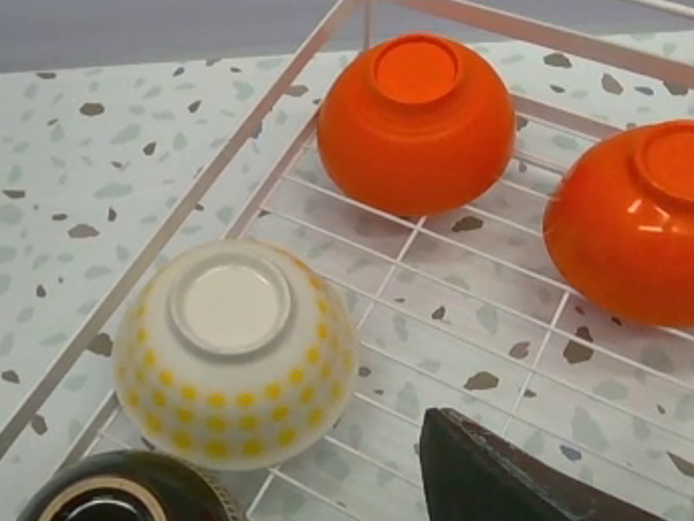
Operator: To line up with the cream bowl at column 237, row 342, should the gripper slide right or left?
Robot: right
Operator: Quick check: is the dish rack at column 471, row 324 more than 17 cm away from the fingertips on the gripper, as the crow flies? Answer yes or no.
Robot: yes
